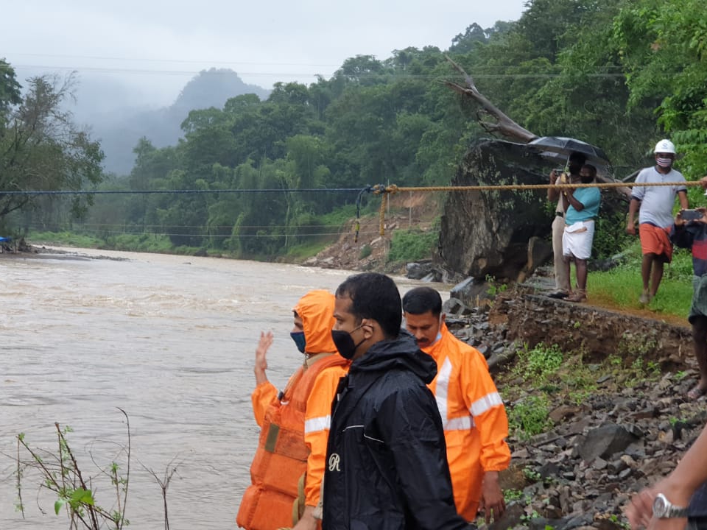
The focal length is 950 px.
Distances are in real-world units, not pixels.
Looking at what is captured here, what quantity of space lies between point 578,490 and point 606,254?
1166cm

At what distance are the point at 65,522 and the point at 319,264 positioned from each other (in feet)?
194

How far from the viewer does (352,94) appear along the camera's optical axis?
3137 inches

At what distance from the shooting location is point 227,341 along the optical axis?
19.6 metres

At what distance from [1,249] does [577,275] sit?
44.4 m

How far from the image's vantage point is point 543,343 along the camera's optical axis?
1148 centimetres

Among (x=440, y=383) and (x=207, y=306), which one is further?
(x=207, y=306)

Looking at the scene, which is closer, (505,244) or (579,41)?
(505,244)

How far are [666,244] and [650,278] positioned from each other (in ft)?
5.61

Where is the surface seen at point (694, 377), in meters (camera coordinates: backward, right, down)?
(-8.59, 3.03, 1.01)

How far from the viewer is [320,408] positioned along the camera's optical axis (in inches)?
132

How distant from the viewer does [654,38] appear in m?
20.2

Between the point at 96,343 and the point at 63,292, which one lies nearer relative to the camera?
the point at 96,343

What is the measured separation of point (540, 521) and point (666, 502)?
406 centimetres

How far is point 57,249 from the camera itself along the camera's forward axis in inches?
2887

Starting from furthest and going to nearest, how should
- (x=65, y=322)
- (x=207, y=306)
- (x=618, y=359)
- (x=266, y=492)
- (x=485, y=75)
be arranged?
(x=485, y=75) > (x=207, y=306) > (x=65, y=322) > (x=618, y=359) > (x=266, y=492)

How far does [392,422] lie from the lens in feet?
9.22

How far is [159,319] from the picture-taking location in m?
23.3

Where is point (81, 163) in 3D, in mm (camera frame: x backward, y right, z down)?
(-49566, -14369, -5389)

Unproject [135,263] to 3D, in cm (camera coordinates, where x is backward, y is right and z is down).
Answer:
(-5368, -1242, -6)

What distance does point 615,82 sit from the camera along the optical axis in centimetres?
3139

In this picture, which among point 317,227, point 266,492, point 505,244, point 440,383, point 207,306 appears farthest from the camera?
point 317,227
